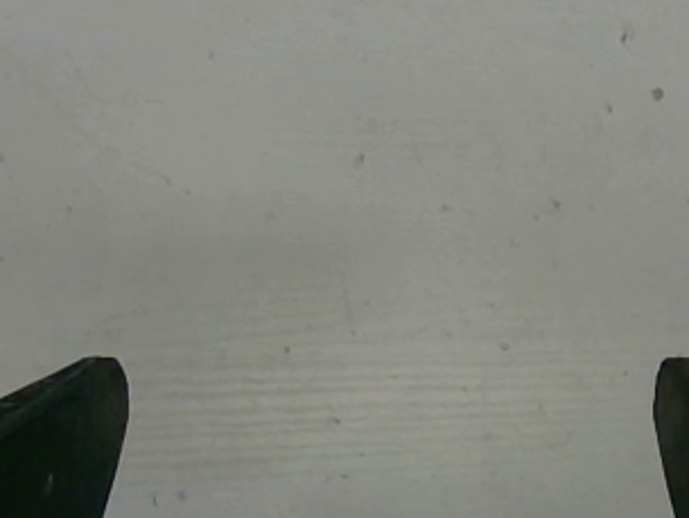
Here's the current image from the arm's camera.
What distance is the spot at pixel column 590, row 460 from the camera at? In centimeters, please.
Approximately 30.2 centimeters.

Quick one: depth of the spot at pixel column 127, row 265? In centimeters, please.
The camera is 28.5 centimeters from the spot at pixel column 127, row 265.

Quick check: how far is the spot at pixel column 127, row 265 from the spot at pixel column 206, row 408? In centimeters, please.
Roughly 5.1 centimeters.

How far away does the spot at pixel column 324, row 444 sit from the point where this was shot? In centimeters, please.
That's 28.4 centimeters.

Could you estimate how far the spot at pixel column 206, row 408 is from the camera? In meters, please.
Somewhere near 0.279 meters.

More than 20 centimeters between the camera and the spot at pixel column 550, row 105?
Yes

